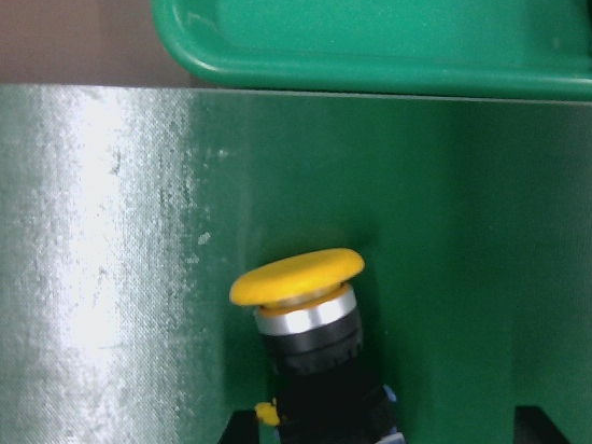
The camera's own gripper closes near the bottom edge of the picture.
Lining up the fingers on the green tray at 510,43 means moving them 0.063 meters to the right and 0.141 meters up.
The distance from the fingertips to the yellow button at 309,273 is 0.058 meters.
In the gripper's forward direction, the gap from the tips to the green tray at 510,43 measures 0.084 meters.
